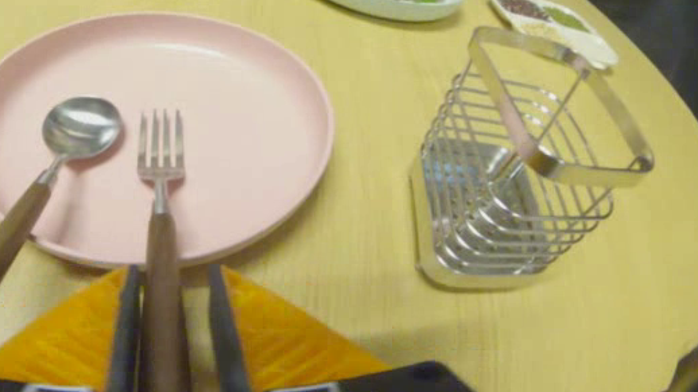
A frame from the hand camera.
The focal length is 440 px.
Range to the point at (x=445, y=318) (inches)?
8.2 in
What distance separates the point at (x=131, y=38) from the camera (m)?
0.265 m
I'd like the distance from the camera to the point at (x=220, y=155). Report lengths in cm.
23.3 cm
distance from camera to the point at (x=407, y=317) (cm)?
20.4 cm
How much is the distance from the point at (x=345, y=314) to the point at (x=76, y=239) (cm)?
12.8 cm
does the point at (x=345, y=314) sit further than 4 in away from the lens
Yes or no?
Yes
